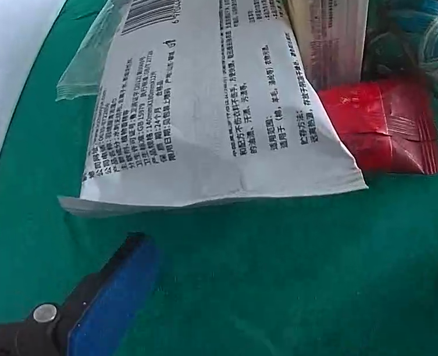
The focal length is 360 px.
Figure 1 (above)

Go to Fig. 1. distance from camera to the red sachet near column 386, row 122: 11.2cm
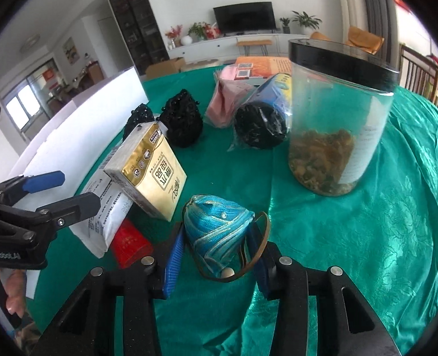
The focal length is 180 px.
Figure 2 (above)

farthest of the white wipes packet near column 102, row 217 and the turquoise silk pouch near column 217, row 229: the white wipes packet
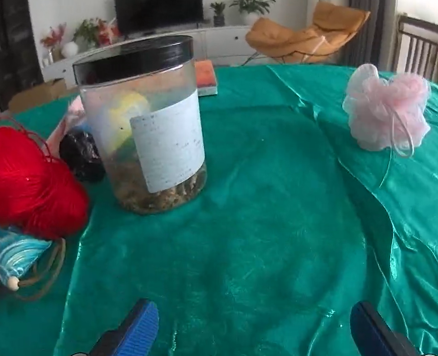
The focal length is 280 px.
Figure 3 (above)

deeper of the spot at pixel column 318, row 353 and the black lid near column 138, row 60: the black lid near column 138, row 60
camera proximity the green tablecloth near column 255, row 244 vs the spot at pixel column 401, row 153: the green tablecloth near column 255, row 244
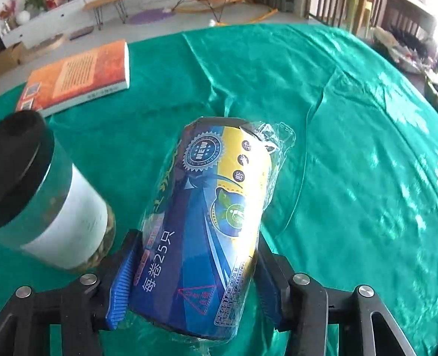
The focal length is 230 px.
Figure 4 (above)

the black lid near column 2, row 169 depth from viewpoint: 7.5cm
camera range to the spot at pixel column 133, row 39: 153.9cm
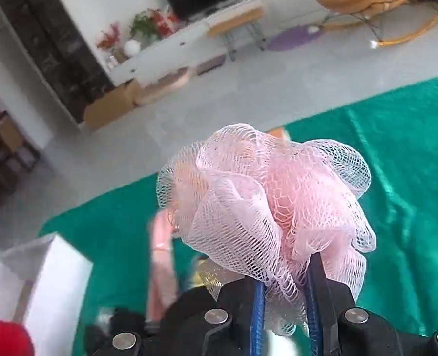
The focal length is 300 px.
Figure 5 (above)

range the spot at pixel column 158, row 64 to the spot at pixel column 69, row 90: 123.2cm
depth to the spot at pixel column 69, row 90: 315.7cm
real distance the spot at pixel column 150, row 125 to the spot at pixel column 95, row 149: 74.0cm
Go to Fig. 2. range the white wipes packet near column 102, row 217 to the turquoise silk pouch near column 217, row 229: 10.1cm
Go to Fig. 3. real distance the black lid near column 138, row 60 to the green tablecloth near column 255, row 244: 14.0cm
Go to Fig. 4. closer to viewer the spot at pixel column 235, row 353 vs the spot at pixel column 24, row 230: the spot at pixel column 24, row 230
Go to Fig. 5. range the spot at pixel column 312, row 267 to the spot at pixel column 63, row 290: 50.9cm
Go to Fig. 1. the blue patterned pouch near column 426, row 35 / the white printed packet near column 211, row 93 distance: 8.7cm
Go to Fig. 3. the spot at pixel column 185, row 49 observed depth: 17.1cm
